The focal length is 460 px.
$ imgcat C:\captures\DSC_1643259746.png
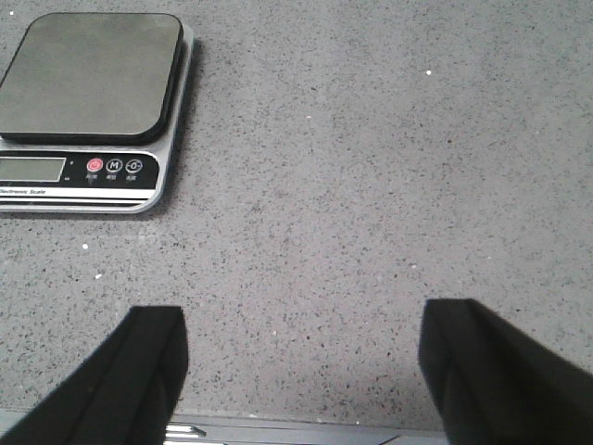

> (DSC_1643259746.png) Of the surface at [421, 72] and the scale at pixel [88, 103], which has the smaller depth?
The scale at pixel [88, 103].
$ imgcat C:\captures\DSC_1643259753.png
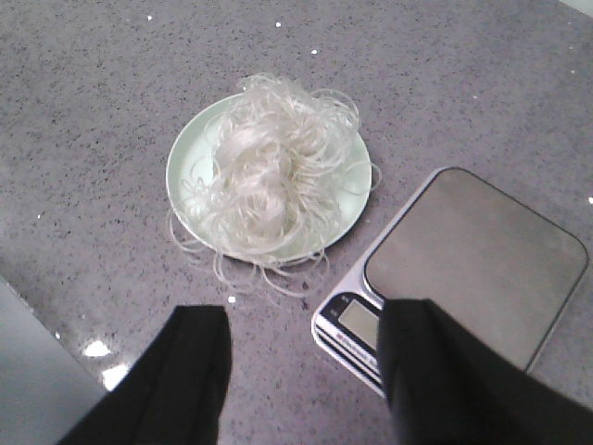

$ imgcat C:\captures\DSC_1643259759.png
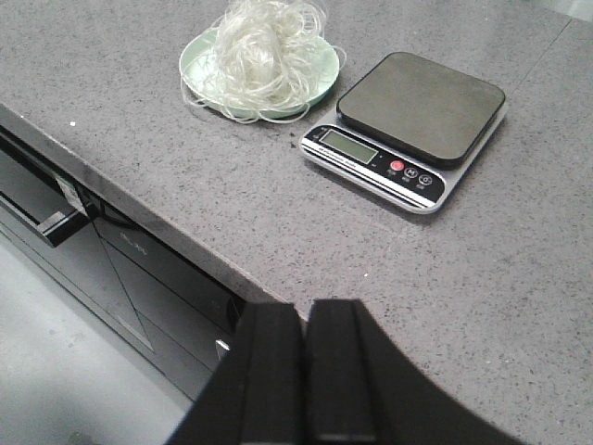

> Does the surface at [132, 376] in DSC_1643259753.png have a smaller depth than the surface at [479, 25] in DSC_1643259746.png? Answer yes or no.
Yes.
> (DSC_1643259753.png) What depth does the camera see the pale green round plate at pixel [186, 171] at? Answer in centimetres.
Approximately 42.1 cm.
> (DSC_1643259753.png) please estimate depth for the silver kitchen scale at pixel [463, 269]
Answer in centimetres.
Approximately 35.6 cm.
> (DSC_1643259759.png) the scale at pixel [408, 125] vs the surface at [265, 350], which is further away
The scale at pixel [408, 125].
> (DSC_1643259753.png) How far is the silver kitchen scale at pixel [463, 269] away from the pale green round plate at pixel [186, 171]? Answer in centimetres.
Approximately 25.4 cm.
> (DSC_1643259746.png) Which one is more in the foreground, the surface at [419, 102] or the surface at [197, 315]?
The surface at [197, 315].
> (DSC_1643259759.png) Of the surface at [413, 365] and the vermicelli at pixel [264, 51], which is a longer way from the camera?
The vermicelli at pixel [264, 51].
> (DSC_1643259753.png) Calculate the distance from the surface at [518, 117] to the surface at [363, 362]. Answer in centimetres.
Approximately 30.8 cm.
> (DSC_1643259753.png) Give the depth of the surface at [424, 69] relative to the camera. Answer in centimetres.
Approximately 50.1 cm.
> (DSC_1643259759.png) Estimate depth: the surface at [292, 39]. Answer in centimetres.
Approximately 49.7 cm.
